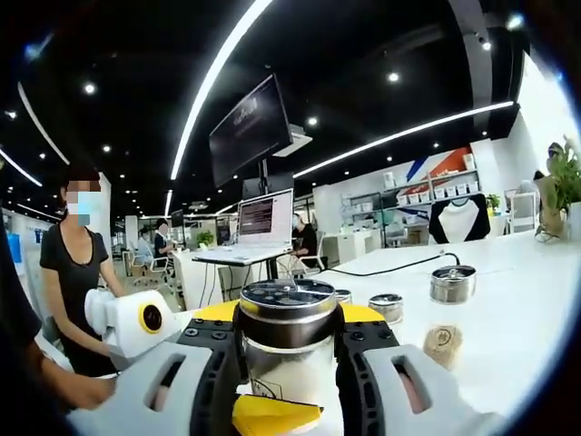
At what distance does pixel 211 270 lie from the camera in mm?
1877

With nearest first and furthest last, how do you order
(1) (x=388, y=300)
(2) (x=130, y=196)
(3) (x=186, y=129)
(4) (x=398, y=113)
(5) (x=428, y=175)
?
(1) (x=388, y=300) → (3) (x=186, y=129) → (4) (x=398, y=113) → (5) (x=428, y=175) → (2) (x=130, y=196)

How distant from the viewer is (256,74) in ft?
6.917

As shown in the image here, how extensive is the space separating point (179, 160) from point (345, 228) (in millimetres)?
3808

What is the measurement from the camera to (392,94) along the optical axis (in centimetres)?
241.5

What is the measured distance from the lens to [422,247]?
88.5 cm

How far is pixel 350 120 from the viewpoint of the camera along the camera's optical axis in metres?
3.293

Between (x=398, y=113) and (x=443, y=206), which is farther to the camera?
(x=398, y=113)

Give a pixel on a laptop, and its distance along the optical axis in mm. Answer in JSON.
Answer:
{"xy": [265, 227], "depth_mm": 831}

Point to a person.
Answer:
[76, 272]

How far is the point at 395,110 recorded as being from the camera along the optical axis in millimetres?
2826

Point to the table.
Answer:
(526, 317)

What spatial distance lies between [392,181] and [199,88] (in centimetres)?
492.8

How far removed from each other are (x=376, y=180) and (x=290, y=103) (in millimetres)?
3471

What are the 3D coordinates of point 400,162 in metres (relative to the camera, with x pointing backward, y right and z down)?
(-4.681, 3.226, -1.602)

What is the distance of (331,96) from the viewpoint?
2.663m

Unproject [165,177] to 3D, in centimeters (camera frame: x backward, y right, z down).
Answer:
(-444.2, -340.9, -111.3)

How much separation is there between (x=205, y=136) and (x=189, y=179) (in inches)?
88.63

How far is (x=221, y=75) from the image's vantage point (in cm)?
201.1

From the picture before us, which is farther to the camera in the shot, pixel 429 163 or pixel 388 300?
pixel 429 163
